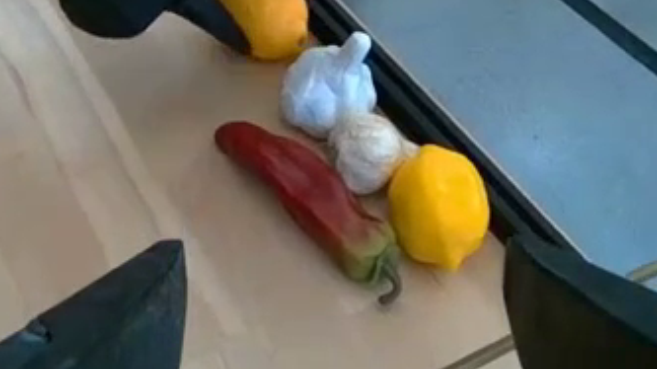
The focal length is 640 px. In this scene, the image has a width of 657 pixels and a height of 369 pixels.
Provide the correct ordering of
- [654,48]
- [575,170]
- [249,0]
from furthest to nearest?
1. [654,48]
2. [575,170]
3. [249,0]

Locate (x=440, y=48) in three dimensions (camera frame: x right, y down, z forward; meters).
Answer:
(0.290, -0.357, 1.694)

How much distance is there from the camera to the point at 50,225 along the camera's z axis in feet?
1.154

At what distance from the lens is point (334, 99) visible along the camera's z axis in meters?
0.382

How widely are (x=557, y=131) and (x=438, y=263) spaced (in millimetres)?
1341

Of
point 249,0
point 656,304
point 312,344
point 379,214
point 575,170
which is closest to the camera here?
point 656,304

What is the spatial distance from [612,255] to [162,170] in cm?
126.4

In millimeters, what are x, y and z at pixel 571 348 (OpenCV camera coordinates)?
(32, 22, 88)

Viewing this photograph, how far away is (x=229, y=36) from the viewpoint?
0.403m

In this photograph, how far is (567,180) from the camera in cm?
151.4

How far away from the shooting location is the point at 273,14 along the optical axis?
0.407 metres

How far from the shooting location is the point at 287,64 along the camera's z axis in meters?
0.436

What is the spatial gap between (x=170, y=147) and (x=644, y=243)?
132.0 cm

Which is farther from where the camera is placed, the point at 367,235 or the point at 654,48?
the point at 654,48

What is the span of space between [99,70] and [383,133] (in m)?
0.195

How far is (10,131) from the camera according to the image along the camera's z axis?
0.381m

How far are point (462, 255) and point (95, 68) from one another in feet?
0.860

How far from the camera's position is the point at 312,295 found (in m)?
0.350

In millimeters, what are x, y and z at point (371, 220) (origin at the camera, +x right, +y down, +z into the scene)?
(22, 19, 350)

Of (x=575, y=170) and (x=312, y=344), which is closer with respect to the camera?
(x=312, y=344)

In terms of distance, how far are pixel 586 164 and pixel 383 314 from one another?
1.330 meters

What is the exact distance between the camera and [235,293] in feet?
1.134

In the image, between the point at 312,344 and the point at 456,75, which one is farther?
the point at 456,75
